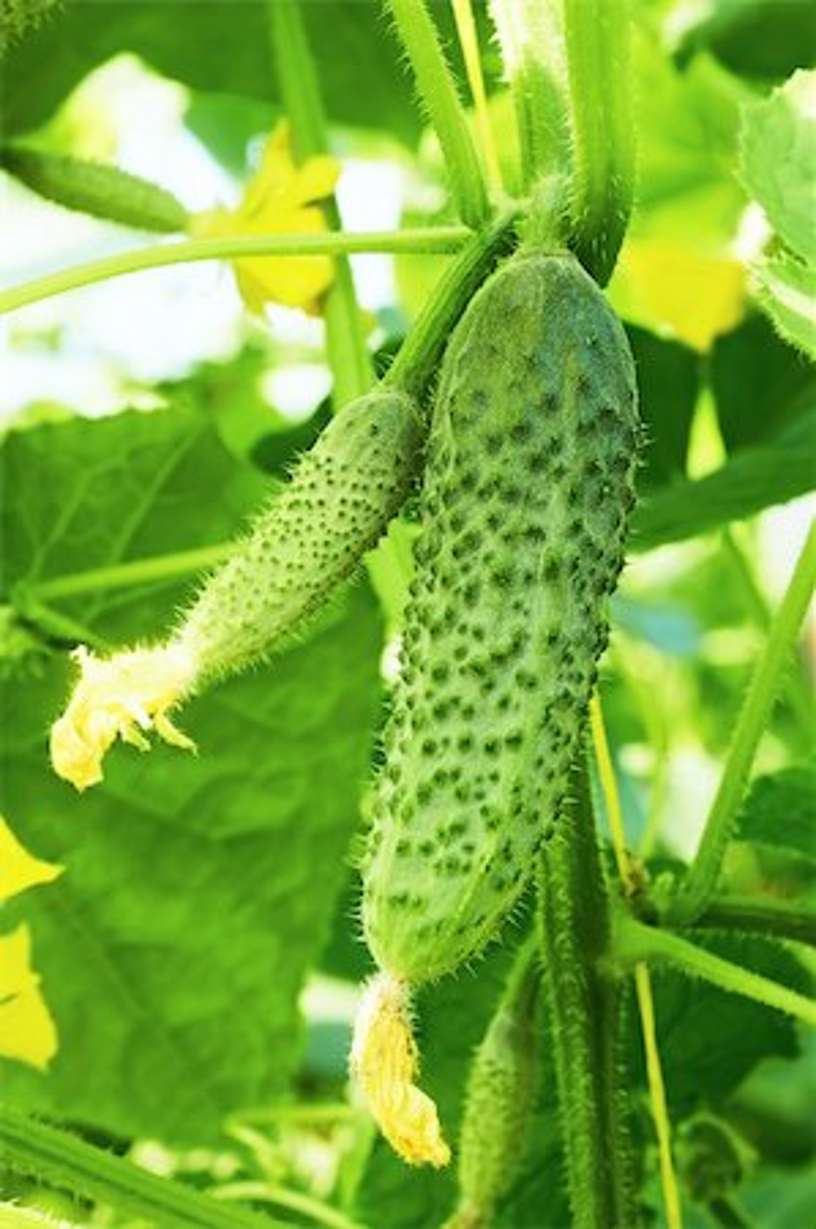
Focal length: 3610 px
(1) How wide is the hanging cucumber near (495, 632) where the fingers would close on it? A rough figure will do. Don't use digits.
Solution: three centimetres
(2) Width across the yellow flower near (279, 217), please. A rough figure will do. Don't use digits.
Solution: three centimetres
